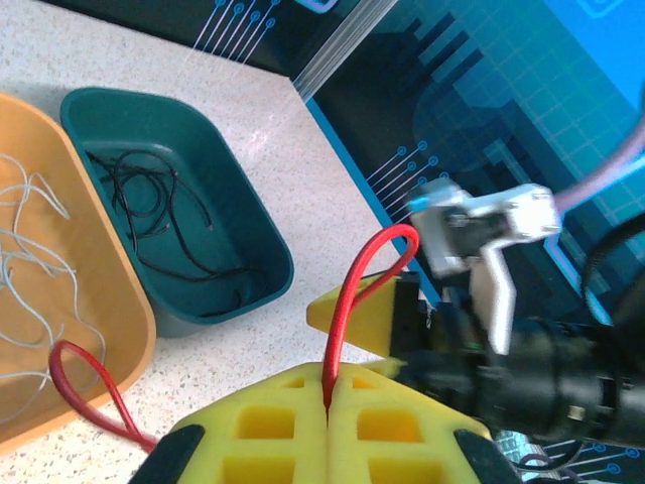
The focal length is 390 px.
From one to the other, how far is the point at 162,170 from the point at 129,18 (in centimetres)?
28.0

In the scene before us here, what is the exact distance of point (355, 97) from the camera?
2.667 ft

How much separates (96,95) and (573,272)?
2.270 feet

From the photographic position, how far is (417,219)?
0.18m

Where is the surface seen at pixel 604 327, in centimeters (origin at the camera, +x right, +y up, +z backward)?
(13.6, -4.1, -18.7)

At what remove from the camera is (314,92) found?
0.86 meters

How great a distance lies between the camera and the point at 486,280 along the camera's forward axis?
17.5 centimetres

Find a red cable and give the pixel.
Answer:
(344,312)

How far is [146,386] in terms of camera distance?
0.31 m

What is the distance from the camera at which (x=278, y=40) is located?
723 mm

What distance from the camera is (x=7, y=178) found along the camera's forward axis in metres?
0.32

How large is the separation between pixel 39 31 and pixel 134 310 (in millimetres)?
367

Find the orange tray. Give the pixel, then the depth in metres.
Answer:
(121, 304), 0.284 metres

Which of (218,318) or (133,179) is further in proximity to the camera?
(133,179)

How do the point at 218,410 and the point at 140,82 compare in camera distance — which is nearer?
the point at 218,410

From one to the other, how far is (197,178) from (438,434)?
43.9 centimetres

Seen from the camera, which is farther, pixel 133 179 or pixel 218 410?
pixel 133 179

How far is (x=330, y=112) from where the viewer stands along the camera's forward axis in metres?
0.85

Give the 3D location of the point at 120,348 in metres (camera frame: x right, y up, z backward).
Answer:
(-0.147, -0.078, -0.284)
